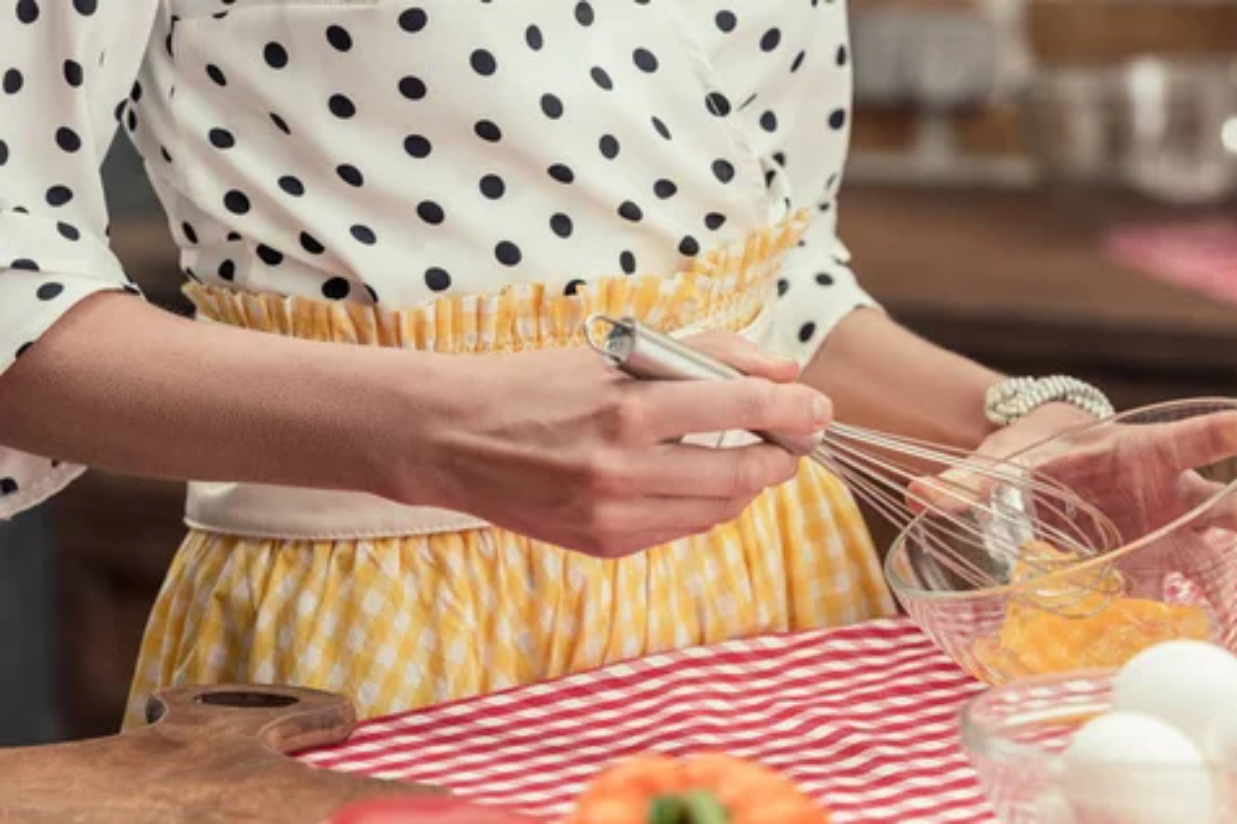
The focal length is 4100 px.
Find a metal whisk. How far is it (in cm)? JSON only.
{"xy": [890, 467], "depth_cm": 165.7}
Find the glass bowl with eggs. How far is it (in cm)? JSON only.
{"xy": [1168, 776], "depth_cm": 135.5}
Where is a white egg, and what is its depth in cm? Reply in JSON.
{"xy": [1134, 796], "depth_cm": 136.1}
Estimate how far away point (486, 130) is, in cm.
177.9
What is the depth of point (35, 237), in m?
1.658
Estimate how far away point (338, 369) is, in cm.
163.7
